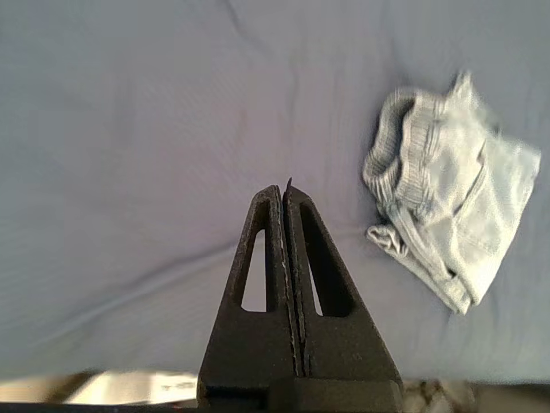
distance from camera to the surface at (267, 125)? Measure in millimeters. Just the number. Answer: 418
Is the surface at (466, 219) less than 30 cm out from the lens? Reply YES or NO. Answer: NO
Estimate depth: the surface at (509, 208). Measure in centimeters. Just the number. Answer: 55
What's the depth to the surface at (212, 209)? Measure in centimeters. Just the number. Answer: 38
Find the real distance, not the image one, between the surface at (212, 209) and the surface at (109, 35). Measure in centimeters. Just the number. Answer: 19
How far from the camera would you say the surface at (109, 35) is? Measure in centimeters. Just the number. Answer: 33
